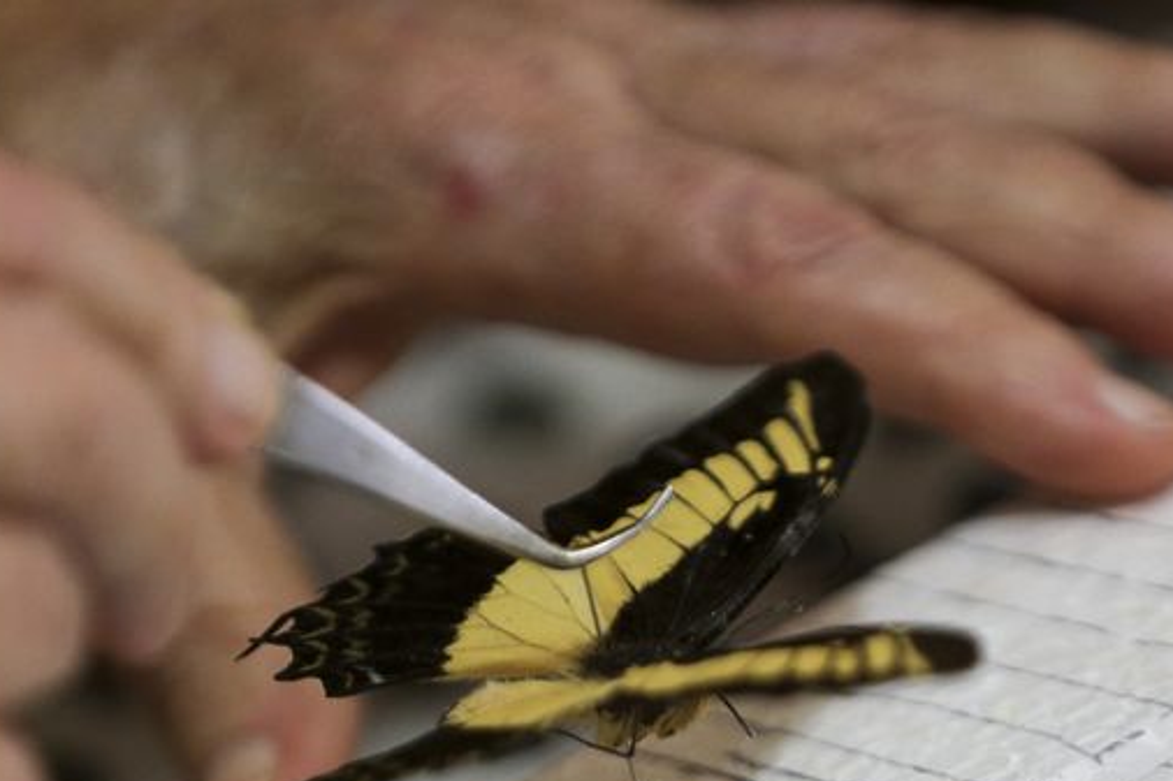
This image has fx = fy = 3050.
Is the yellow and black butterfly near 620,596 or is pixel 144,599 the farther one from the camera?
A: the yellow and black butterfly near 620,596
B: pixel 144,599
A
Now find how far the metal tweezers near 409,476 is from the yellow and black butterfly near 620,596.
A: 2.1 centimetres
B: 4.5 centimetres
B
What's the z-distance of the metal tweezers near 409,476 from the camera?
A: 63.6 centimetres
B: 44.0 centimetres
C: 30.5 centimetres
C
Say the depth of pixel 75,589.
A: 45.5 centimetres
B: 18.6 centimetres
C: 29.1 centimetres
C
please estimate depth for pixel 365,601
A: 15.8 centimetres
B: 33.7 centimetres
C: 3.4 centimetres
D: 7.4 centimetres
B
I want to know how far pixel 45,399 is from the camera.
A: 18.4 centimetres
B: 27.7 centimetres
B
